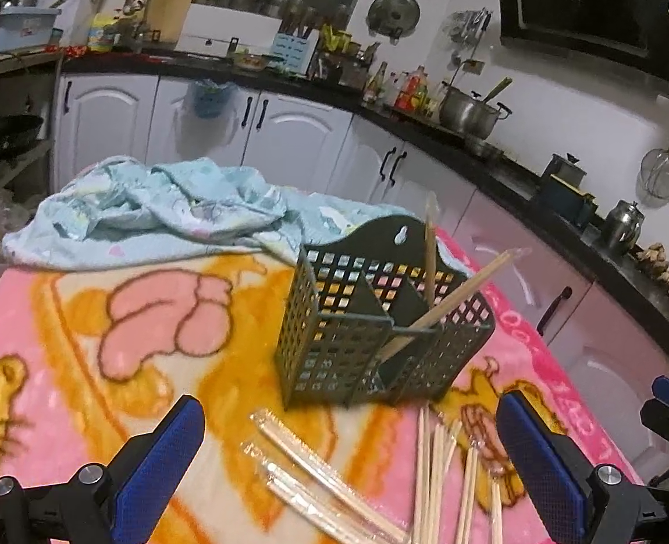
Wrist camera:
> Any idea how far the spot at (458, 423) is from the spot at (458, 203)? In mm, please.
around 668 mm
> Am I right that the spot at (391, 66) is closer to the camera than the spot at (338, 282), or not? (Y/N)
N
> Depth reading at the spot at (53, 372)? In mm, please.
around 228 mm
> Camera-wise, the spot at (267, 434) or the spot at (458, 203), which is closer?
the spot at (267, 434)
> Q: distance between the spot at (53, 372) and the spot at (391, 66)? In mm, please.
around 2090 mm
> Do you think the spot at (458, 423) or the spot at (319, 516) is closer to the camera?
the spot at (319, 516)
